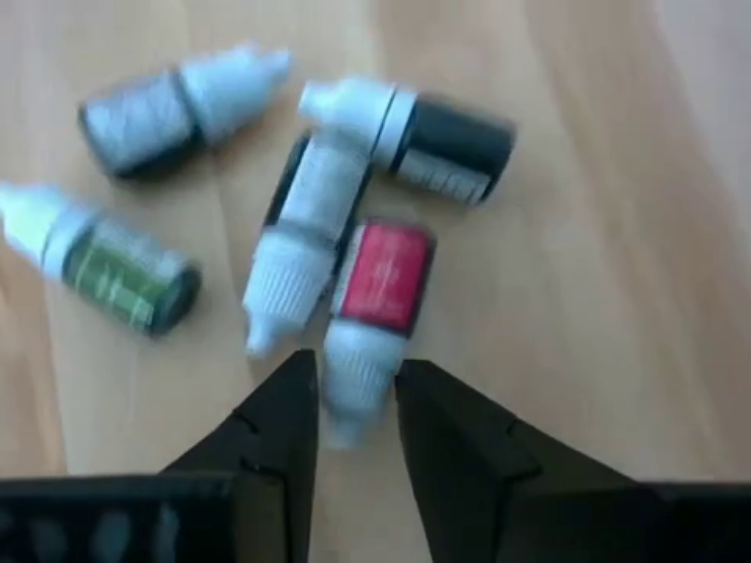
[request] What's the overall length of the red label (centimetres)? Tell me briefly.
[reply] 2.1 centimetres, roughly.
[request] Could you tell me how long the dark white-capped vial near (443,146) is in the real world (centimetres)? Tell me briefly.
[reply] It measures roughly 4.8 centimetres.
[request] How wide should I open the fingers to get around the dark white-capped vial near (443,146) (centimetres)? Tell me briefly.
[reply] Something like 1.7 centimetres.
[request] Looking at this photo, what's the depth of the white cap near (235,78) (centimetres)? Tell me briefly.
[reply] It's roughly 11.1 centimetres from the lens.
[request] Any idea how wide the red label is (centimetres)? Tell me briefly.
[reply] Close to 1.5 centimetres.
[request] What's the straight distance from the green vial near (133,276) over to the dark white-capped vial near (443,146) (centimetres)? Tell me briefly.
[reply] It comes to 7.1 centimetres.
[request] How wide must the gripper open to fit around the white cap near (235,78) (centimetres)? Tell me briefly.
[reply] roughly 1.6 centimetres
